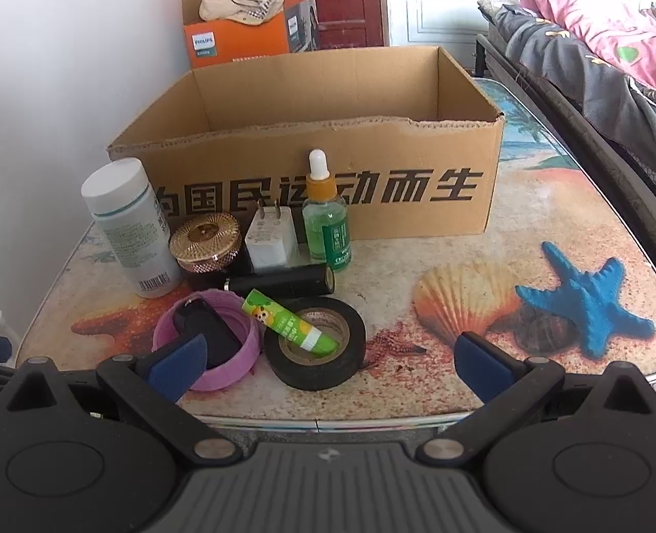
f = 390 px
- What distance separates the counter seen at (479, 259) from the camera (cm)? No need to be exact. Tell me briefly.
- 30 centimetres or so.
- Of the spot at (245, 271) and the spot at (231, 27), which one is farther from the camera? Tell me briefly.
- The spot at (231, 27) sits farther back.
- Is it the case that the spot at (253, 516) lies farther from the camera than the spot at (361, 229)? True or false?
- False.
- Estimate how far from the lens the spot at (490, 51) is. Give it in cm. No need to be exact. Tell me briefly.
- The depth is 113 centimetres.
